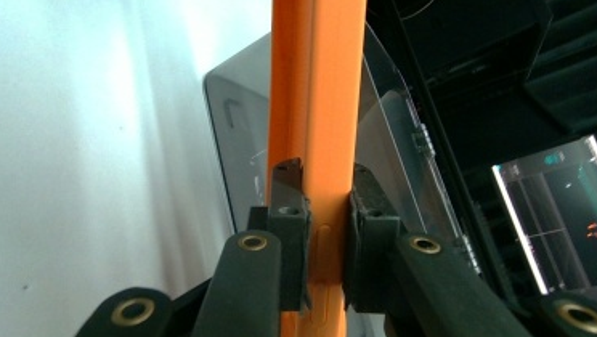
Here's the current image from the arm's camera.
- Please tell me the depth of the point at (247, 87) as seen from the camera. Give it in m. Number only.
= 0.219
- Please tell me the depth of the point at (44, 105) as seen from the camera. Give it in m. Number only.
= 0.125
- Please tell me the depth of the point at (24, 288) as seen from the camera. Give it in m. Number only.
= 0.102
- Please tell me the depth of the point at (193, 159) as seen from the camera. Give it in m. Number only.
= 0.186
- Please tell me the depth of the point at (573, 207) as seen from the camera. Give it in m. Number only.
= 1.408
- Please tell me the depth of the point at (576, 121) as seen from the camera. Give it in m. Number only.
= 1.804
